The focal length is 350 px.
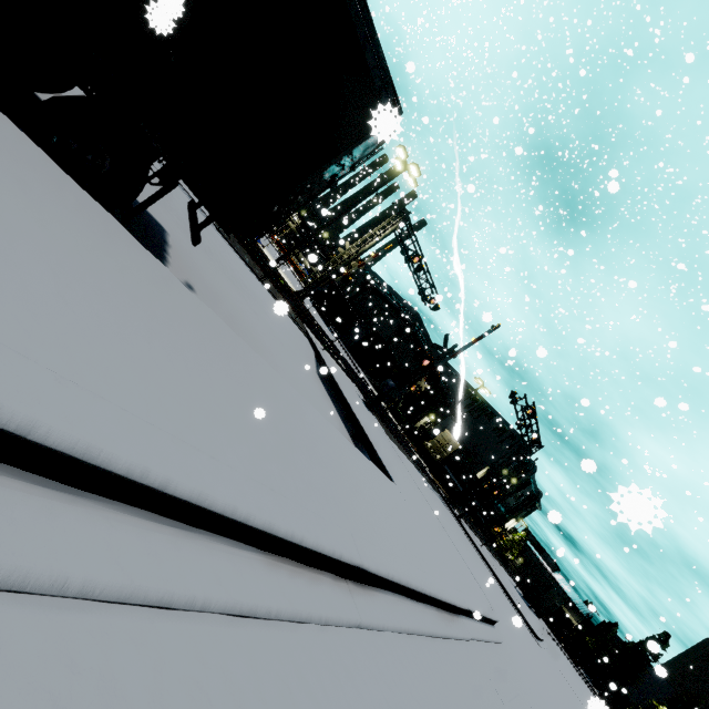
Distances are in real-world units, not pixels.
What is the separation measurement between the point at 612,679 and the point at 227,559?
99.9m

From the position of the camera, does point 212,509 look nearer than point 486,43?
Yes

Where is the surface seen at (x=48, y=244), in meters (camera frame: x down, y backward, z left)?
(-0.68, -2.18, 1.89)

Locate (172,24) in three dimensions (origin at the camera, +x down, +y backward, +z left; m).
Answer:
(-2.42, -2.60, 1.34)

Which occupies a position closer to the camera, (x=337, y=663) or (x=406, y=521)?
(x=337, y=663)

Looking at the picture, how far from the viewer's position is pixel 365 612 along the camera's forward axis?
3312 mm

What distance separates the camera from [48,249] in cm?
215

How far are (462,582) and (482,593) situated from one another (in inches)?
116

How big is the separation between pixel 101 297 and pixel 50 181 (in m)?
1.24

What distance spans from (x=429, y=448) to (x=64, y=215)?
38.3 meters

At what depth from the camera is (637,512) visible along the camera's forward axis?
4.16ft

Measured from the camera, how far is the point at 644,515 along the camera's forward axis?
1.26m

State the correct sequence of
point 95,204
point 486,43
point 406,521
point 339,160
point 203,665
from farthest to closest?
point 486,43 > point 406,521 > point 339,160 > point 95,204 > point 203,665

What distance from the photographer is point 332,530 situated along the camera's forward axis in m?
3.26

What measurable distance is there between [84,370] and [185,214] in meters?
8.17

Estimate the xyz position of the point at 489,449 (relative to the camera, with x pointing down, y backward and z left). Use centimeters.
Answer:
(1695, -6344, -2409)

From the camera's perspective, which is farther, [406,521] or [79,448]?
[406,521]

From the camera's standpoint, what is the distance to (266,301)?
424 inches

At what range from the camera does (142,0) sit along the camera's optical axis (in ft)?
10.9

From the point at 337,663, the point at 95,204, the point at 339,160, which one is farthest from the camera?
the point at 339,160

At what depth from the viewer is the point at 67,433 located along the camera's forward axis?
56.0 inches

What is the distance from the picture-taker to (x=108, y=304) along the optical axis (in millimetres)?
2396

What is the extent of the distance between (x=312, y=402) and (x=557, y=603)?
182 ft
